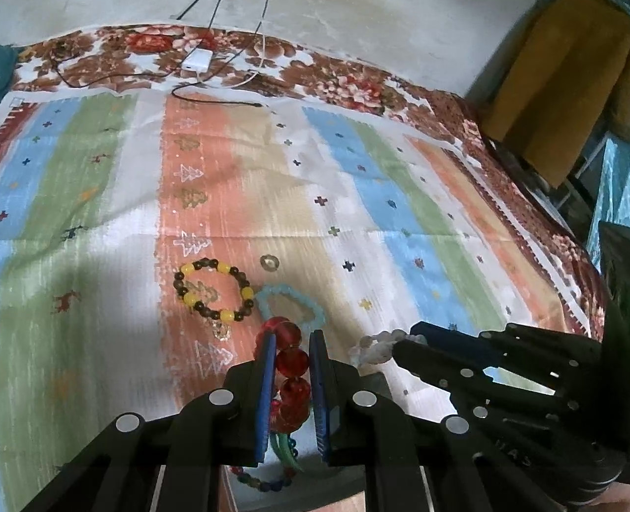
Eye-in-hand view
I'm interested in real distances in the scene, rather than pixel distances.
The distance of the spot at (104, 410) from the spot at (530, 155) is about 54.5 inches.
From the camera's viewpoint, the farther of the spot at (108, 297) and the spot at (349, 46) is the spot at (349, 46).
The depth at the spot at (142, 69) is 21.2 inches.
The spot at (514, 311) has a depth from the camera of 19.3 inches.
Going straight from the spot at (108, 297) to the spot at (142, 69) covers 24.1 inches.
